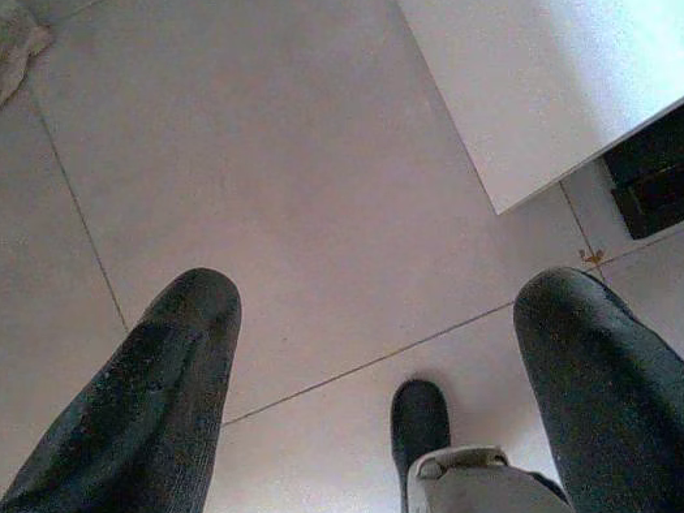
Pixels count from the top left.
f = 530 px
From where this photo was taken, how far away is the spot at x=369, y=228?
62.6 cm
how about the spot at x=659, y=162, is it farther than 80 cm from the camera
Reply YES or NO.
NO
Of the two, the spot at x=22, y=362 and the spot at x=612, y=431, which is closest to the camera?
the spot at x=612, y=431
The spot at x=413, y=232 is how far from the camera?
62.2 cm
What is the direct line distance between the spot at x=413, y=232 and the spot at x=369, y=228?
5.2 cm
